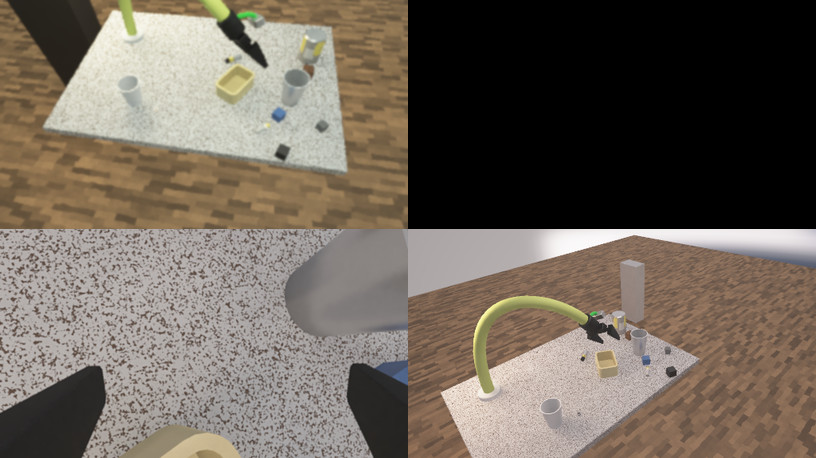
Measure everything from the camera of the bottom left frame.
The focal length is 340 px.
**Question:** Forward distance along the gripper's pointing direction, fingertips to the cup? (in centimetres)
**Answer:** Approximately 5.4 centimetres

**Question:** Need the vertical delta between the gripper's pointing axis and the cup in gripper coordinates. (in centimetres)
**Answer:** Up by 3.0 centimetres

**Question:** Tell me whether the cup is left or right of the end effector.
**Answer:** Right

